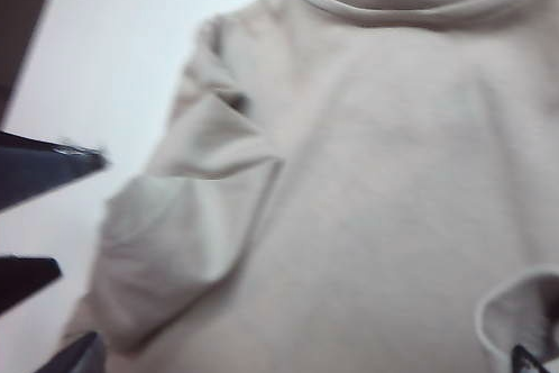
**Question:** How far forward along the gripper's axis does the beige cloth near x=388, y=142 sit relative to the gripper's fingertips?
**Answer:** 0.153 meters.

**Question:** The beige cloth near x=388, y=142 is on the left or the right of the end effector?
**Answer:** Right.

